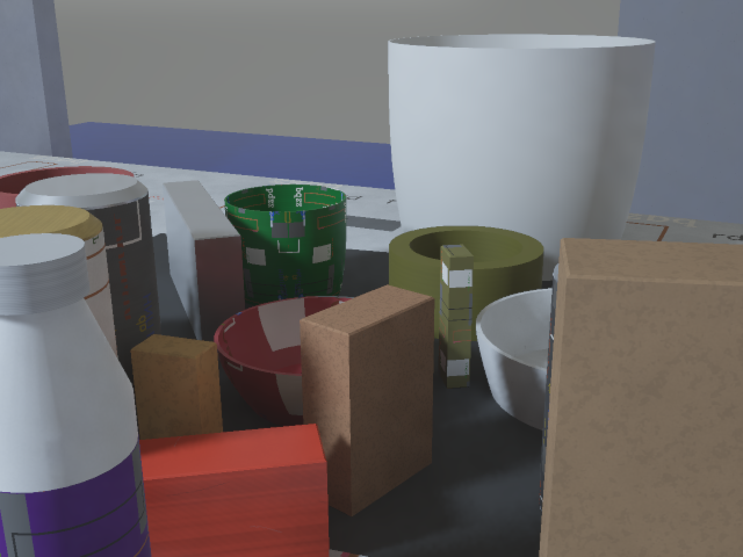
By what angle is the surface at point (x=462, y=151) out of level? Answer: Approx. 87 degrees.
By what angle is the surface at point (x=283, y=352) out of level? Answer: Approx. 59 degrees.
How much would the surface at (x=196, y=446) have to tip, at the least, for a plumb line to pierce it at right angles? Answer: Approx. 0 degrees.
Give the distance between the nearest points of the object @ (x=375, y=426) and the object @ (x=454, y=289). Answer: Approx. 7cm.
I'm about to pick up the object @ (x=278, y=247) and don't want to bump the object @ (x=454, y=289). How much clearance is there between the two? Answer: Approx. 13cm.
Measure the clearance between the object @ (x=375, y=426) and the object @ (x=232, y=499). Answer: Approx. 1cm.
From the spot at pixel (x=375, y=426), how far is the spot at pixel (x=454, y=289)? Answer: Approx. 12cm.
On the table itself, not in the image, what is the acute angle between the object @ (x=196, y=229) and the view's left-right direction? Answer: Approx. 70 degrees.
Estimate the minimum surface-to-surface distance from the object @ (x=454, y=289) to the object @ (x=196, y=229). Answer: Approx. 12cm.
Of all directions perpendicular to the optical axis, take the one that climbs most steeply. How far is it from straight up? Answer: Approx. 19 degrees.
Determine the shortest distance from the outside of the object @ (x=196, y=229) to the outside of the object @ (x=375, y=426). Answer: Approx. 15cm.
